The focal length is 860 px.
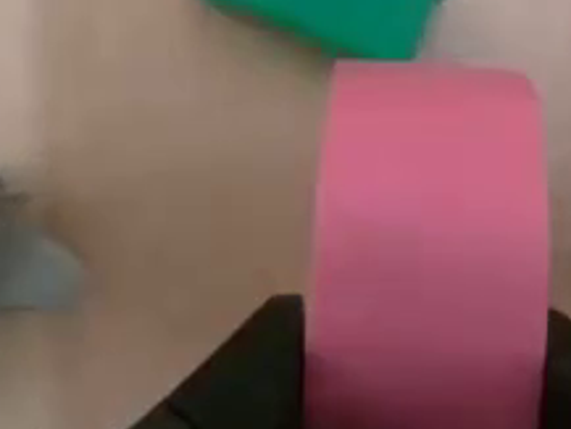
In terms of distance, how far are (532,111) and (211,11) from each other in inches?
2.74

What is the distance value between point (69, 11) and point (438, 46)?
0.206ft

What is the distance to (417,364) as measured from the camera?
0.084 meters

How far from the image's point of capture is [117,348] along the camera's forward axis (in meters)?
0.148

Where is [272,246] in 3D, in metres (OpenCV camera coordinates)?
(-0.002, 0.005, 0.146)

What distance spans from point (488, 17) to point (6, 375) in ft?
0.336

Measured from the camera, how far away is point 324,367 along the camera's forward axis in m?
0.085

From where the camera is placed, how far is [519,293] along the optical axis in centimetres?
8.3

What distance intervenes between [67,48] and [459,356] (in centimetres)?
9.3

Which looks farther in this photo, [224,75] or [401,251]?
[224,75]

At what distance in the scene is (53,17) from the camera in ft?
0.480

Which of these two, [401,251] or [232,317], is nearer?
[401,251]

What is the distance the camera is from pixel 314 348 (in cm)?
8.5

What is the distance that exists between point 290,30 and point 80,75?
0.039m

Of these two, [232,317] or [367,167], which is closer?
[367,167]

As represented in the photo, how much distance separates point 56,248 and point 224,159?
32 millimetres

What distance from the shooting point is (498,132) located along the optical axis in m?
0.090

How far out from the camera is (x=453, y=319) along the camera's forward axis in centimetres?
8.4

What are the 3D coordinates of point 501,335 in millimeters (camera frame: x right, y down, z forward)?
(21, 12, 83)

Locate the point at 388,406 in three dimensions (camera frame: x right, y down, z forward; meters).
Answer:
(0.010, 0.019, 0.085)

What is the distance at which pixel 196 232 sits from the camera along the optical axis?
5.78 inches
